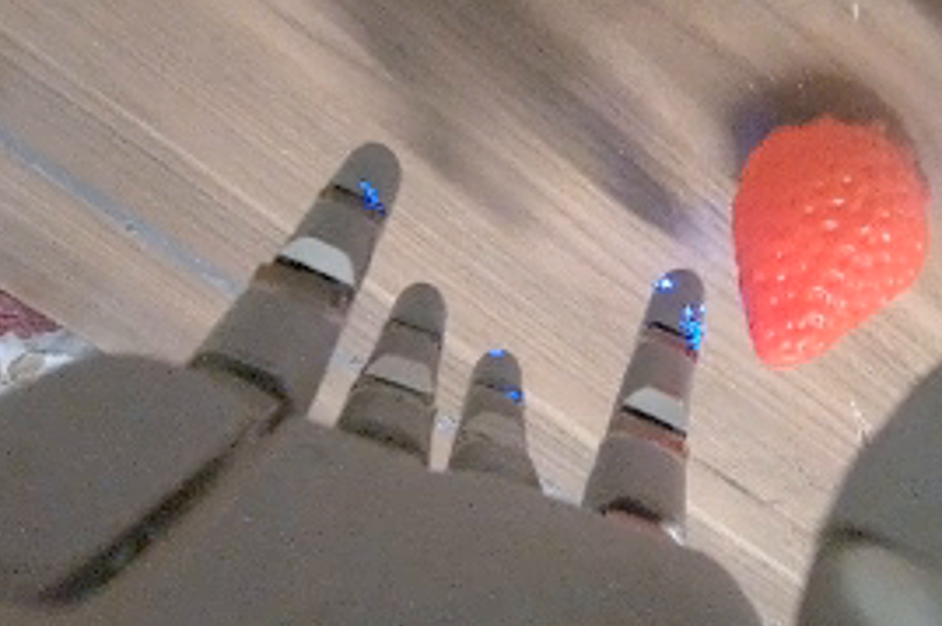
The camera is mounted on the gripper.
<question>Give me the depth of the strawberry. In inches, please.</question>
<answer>Approx. 6 inches</answer>
